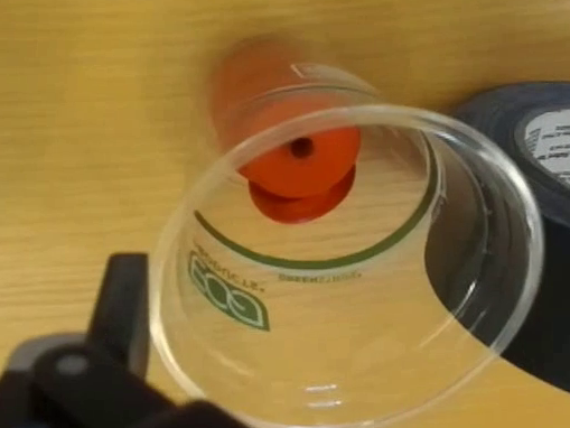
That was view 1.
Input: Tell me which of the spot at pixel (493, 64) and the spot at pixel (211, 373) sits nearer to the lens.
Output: spot at pixel (211, 373)
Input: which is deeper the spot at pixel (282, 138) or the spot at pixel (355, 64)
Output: spot at pixel (355, 64)
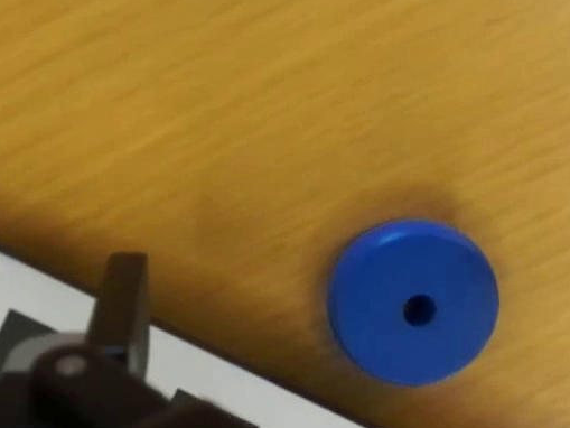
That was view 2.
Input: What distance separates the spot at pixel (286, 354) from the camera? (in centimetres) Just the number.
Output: 19.6
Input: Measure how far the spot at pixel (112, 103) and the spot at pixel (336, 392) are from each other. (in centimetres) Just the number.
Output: 8.7
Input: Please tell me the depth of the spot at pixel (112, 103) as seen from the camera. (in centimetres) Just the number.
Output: 17.4
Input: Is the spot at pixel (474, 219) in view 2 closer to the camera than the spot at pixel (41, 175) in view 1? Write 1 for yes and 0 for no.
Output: 1
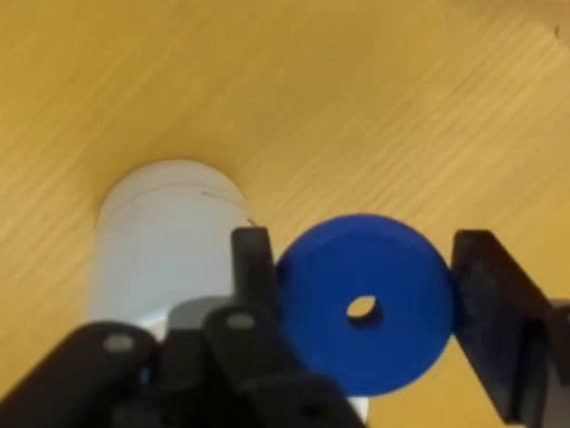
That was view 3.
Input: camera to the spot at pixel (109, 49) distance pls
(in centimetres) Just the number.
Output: 28.0
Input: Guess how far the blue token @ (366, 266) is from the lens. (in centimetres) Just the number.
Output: 16.5
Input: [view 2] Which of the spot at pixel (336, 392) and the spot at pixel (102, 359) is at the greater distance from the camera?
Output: spot at pixel (336, 392)
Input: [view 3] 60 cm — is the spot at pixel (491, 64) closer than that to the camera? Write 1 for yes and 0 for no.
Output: 1
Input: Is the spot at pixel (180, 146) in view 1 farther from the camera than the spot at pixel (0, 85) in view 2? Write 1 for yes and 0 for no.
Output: 1
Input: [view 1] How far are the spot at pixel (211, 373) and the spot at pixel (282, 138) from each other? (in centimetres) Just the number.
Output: 6.5
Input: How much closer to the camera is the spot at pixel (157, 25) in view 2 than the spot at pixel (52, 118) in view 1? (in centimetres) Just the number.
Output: 10.3
